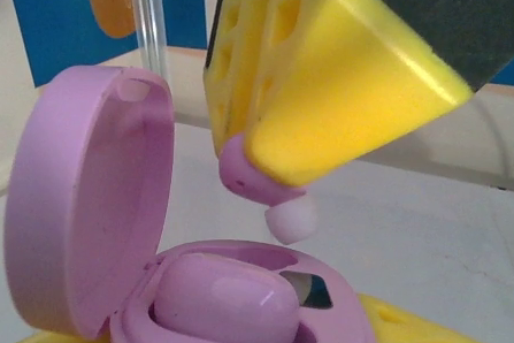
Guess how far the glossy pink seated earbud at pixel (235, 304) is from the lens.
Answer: 7.0 centimetres
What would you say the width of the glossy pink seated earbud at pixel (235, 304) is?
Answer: 1.3 centimetres
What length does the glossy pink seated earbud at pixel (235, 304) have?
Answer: 2.4 centimetres
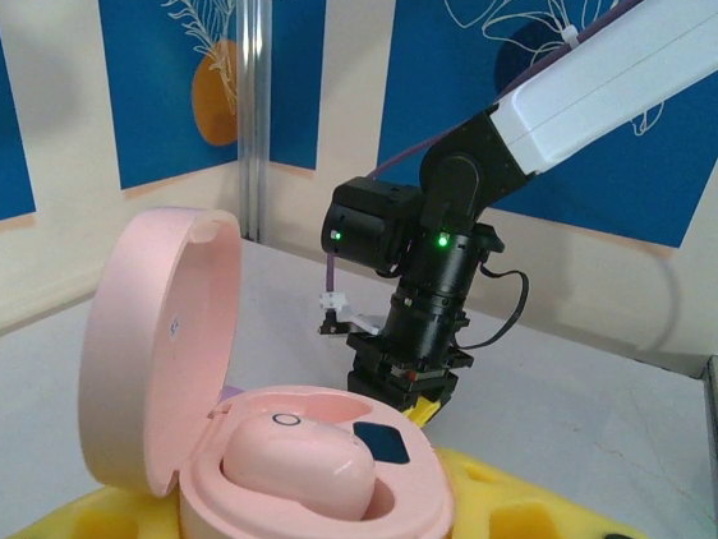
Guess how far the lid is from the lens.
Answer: 5.6 centimetres
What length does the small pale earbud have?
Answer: 2.1 centimetres
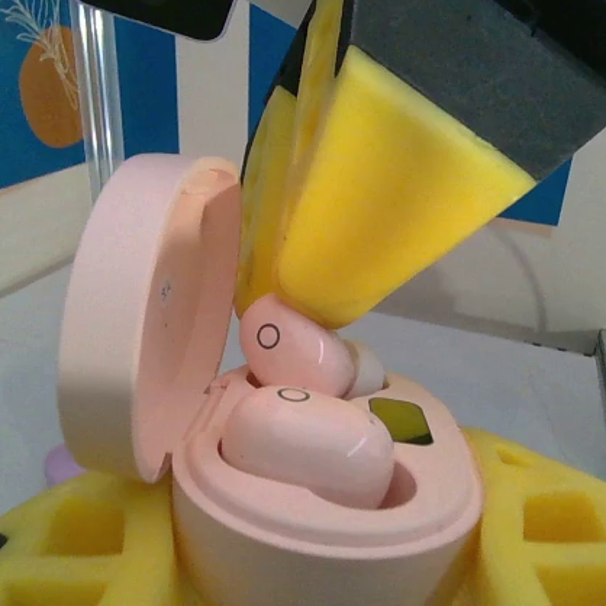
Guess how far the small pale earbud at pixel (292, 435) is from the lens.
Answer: 6.7 centimetres
